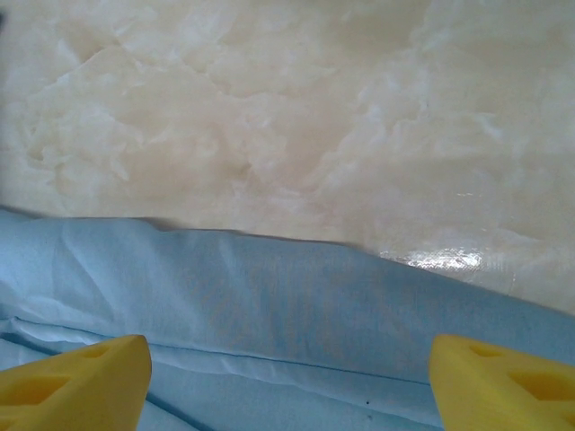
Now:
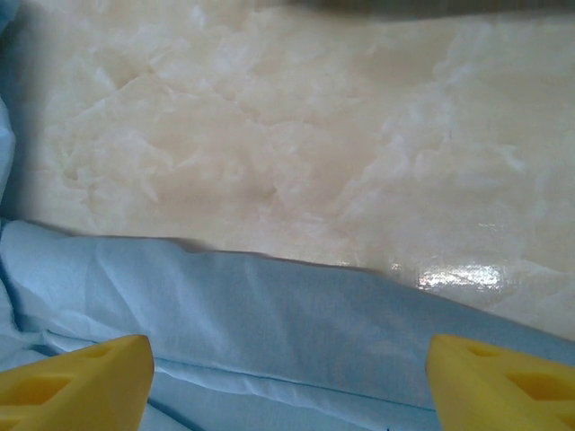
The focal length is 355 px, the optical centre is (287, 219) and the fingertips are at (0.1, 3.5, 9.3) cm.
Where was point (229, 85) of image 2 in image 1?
[199, 56]
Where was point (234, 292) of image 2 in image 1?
[208, 270]
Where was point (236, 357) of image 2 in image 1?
[212, 337]
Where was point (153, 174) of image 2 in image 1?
[122, 152]
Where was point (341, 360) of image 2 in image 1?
[320, 335]
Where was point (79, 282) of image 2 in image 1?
[46, 265]
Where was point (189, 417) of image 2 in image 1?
[166, 399]
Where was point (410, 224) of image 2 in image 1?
[387, 196]
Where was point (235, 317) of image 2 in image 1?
[211, 296]
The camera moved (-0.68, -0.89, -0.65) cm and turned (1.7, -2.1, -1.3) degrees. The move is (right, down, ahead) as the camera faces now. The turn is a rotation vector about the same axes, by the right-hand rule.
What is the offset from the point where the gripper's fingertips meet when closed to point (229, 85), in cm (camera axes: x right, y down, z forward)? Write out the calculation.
Same point in image 1: (199, 56)
Lens distortion: small
Corrected for the turn = (199, 56) rotated by (-1.7, 2.1, 1.3) degrees = (217, 68)
Disparity in y = 68 - 85 = -17 px
Pixels from centre = 68 - 219 = -151 px
Depth = (focal length * move down - pixels from centre * move ahead) / disparity = (355 * (-0.89) - (-151) * (-0.65)) / (-17) = (-315.95 - 98.15) / (-17) = -414.1 / (-17) = 24.4 cm
Right of the camera = (x - centre x) * depth / focal length = (229 - 287) * 24.4 / 355 = -4.0 cm
Down from the camera = (y - centre y) * depth / focal length = (85 - 219) * 24.4 / 355 = -9.2 cm
From the fingertips = (right, down, depth) - fingertips = (-4.0, -9.2, 24.4) - (0.1, 3.5, 9.3) = (-4.1, -12.7, 15.1) cm
Would the fingertips close on that exact spot? no
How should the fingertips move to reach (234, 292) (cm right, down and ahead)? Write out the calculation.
Same point in image 1: (208, 270)
Lens distortion: small
Corrected for the turn = (208, 270) rotated by (-1.7, 2.1, 1.3) degrees = (220, 279)
Disparity in x = 220 - 234 = -14 px
Pixels from centre = 220 - 287 = -67 px
Depth = (focal length * move right - pixels from centre * move ahead) / disparity = (355 * (-0.68) - (-67) * (-0.65)) / (-14) = (-241.4 - 43.55) / (-14) = -284.95 / (-14) = 20.4 cm
Right of the camera = (x - centre x) * depth / focal length = (234 - 287) * 20.4 / 355 = -3.0 cm
Down from the camera = (y - centre y) * depth / focal length = (292 - 219) * 20.4 / 355 = 4.2 cm
From the fingertips = (right, down, depth) - fingertips = (-3.0, 4.2, 20.4) - (0.1, 3.5, 9.3) = (-3.1, 0.7, 11.1) cm
Would the fingertips close on that exact spot? no
